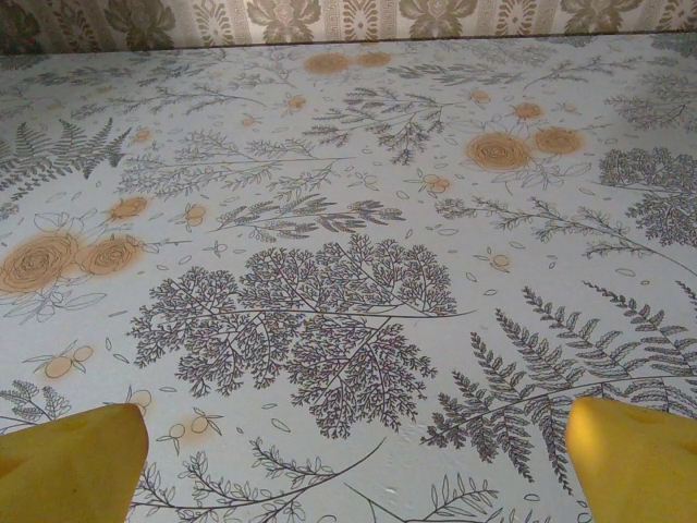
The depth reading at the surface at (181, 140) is 12.0in.
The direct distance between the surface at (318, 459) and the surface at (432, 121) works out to 9.2in.
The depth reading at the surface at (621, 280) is 7.9in.
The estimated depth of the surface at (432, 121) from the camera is 11.8in.
